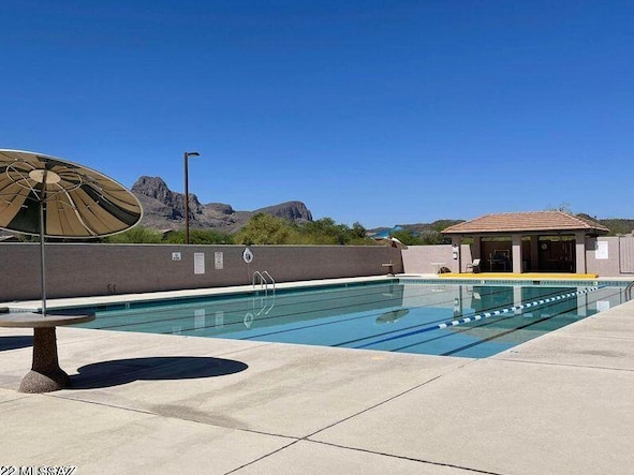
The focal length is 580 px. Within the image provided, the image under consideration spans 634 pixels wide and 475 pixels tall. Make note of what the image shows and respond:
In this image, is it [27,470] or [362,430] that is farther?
[362,430]

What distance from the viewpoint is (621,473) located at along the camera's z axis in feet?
10.8

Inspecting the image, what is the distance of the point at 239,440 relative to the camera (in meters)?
4.04

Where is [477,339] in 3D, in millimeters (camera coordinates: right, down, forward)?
(2887, 1830, 10400)

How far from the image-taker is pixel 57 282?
1837 cm

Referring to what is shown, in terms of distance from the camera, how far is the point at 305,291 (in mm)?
23579

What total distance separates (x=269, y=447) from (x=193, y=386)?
7.01ft

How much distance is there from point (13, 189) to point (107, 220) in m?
1.11

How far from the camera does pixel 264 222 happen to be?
170 ft

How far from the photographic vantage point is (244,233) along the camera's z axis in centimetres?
5270

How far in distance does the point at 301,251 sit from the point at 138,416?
23.4 meters

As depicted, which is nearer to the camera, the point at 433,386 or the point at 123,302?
the point at 433,386

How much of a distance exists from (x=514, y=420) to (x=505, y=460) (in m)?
0.88

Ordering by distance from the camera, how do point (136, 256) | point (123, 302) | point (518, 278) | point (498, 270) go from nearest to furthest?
point (123, 302), point (136, 256), point (518, 278), point (498, 270)

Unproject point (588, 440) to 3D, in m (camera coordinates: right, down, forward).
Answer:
(1.82, 1.36, 3.89)

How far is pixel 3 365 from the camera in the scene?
7276 millimetres

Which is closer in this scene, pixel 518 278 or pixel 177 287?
pixel 177 287

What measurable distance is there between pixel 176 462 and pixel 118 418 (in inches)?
50.5

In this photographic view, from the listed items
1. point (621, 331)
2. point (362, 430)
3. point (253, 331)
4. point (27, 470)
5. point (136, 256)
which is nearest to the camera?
point (27, 470)

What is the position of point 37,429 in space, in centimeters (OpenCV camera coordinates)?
(-213, 146, 441)

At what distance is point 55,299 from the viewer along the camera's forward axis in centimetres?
1782

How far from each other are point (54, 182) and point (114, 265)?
14.1 meters

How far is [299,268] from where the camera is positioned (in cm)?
2792
